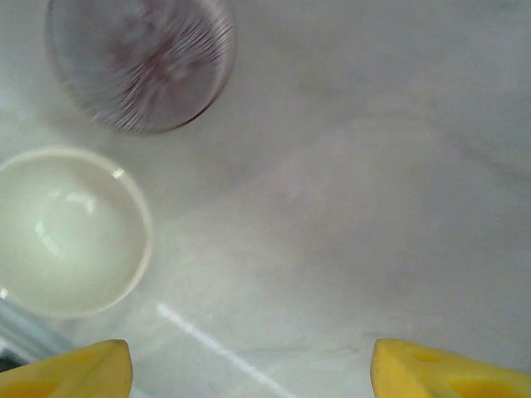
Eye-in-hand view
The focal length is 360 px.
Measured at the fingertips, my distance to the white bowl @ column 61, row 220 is 0.233 m.
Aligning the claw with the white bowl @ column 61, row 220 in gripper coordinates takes 0.143 m left and 0.046 m down.
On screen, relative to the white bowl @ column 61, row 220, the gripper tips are lower.
